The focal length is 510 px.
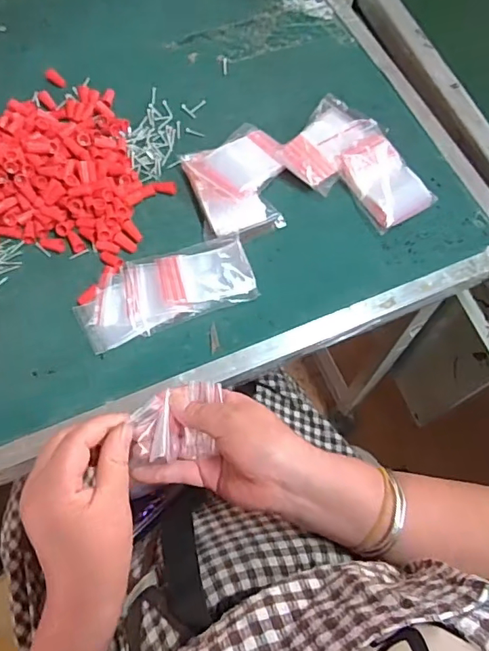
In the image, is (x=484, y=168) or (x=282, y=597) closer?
(x=282, y=597)

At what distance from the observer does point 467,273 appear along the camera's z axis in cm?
47.0

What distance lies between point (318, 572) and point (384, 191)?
35.0 centimetres

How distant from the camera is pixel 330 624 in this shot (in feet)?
0.770

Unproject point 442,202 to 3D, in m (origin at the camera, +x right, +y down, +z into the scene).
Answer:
(0.196, -0.122, 0.501)

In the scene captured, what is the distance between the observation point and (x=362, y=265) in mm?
481

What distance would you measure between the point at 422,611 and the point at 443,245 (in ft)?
1.155

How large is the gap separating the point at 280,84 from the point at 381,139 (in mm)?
147

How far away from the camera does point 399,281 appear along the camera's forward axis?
472 mm

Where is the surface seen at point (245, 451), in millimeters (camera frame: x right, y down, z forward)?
(1, 84, 337)

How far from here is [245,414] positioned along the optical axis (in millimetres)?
348

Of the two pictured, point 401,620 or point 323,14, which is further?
point 323,14

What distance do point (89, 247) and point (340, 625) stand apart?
1.264 feet

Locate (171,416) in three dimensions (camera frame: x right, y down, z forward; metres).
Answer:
(-0.054, 0.067, 0.374)

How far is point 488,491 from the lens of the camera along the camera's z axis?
0.367 meters

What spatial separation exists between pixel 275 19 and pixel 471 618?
0.647 metres

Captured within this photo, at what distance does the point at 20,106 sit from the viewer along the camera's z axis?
547 mm

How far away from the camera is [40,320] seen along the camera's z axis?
1.523 feet

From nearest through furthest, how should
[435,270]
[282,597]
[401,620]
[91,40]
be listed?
[401,620]
[282,597]
[435,270]
[91,40]

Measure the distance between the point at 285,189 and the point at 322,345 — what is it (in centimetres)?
16.5

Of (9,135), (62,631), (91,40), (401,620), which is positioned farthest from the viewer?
(91,40)

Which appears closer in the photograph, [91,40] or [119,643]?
[119,643]

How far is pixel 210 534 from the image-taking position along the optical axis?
37.9cm
